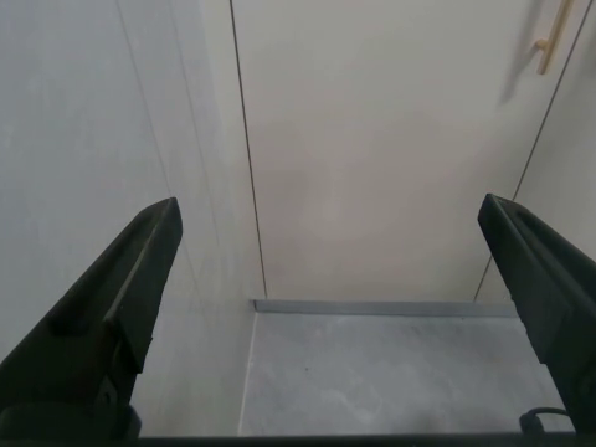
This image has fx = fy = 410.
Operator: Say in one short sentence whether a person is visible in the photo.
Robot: No, there is no person visible in the photo.
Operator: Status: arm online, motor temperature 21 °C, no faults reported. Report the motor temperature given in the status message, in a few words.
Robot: 21 °C
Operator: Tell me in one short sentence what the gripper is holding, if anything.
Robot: The gripper isn't holding anything.
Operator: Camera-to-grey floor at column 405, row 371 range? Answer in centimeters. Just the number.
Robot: 76.7
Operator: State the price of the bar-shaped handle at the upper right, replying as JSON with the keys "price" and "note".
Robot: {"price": null, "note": "The photo doesn't show what the handle cost, so I can't tell."}
